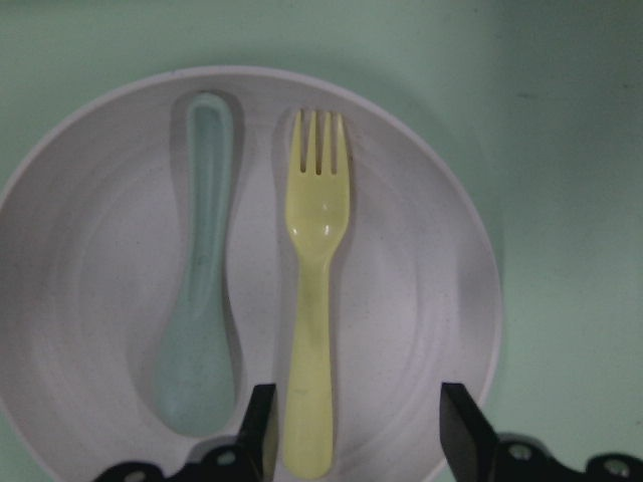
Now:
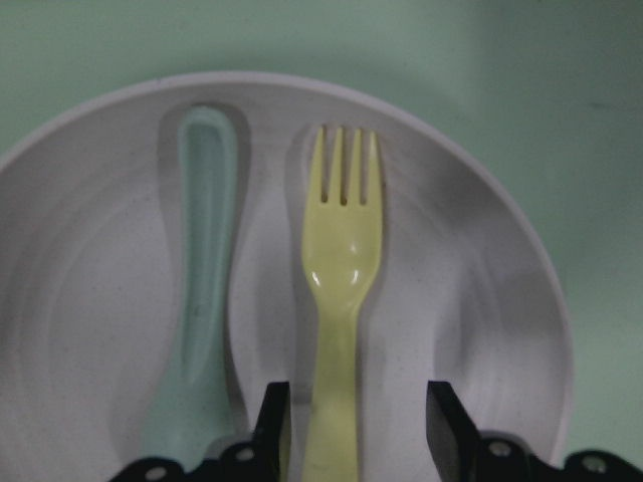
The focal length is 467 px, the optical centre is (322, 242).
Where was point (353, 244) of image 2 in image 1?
[326, 206]
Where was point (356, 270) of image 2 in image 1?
[327, 226]
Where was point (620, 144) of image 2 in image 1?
[545, 127]
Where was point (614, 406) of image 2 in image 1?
[547, 347]
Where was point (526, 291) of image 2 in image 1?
[464, 243]
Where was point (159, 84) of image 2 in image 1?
[172, 76]
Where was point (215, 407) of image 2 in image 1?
[215, 340]
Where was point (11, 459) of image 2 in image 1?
[47, 383]
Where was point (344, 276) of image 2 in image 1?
[319, 232]
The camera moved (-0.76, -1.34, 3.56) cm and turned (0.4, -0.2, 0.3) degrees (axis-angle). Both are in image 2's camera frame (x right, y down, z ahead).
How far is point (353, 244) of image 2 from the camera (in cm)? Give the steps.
Same point in image 1: (326, 206)
Lens distortion: small
Corrected for the turn = (326, 206) rotated by (-0.4, 0.2, -0.3) degrees = (327, 209)
Disparity in y = 209 − 244 = -35 px
Pixels from centre = 209 − 242 = -33 px
Depth = (focal length × move down − pixels from centre × move ahead) ÷ disparity = (467 × (-1.34) − (-33) × 3.56) ÷ (-35) = (-625.78 − (-117.48)) ÷ (-35) = -508.3 ÷ (-35) = 14.5 cm
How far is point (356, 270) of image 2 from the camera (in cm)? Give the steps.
Same point in image 1: (327, 226)
Lens distortion: small
Corrected for the turn = (327, 226) rotated by (-0.4, 0.2, -0.3) degrees = (329, 229)
Disparity in y = 229 − 270 = -41 px
Pixels from centre = 229 − 242 = -13 px
Depth = (focal length × move down − pixels from centre × move ahead) ÷ disparity = (467 × (-1.34) − (-13) × 3.56) ÷ (-41) = (-625.78 − (-46.28)) ÷ (-41) = -579.5 ÷ (-41) = 14.1 cm
